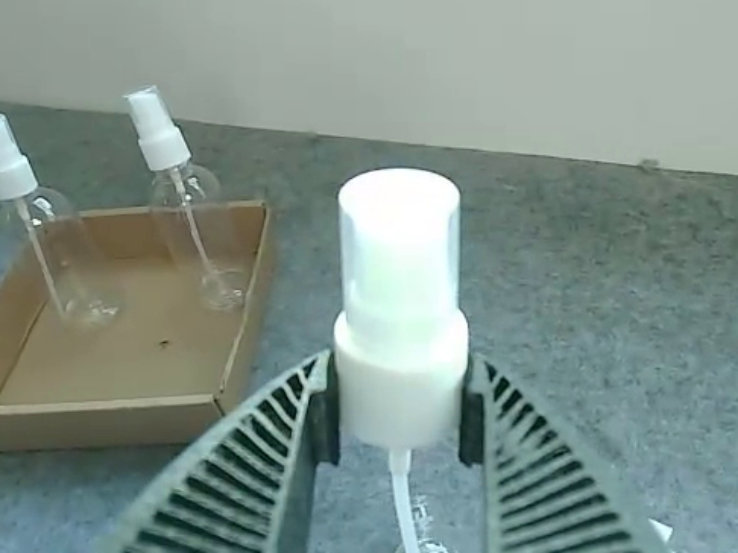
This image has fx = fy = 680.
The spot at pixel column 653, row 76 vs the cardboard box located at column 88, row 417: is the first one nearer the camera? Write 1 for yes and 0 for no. 0
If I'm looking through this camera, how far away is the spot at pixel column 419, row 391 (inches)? About 4.7in.
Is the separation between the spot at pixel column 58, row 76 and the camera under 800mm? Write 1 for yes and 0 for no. 1
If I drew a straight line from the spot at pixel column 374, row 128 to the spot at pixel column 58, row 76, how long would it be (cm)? About 28.8cm.
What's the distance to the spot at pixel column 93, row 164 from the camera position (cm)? About 57.1cm.
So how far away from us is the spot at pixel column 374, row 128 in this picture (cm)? About 53.7cm.
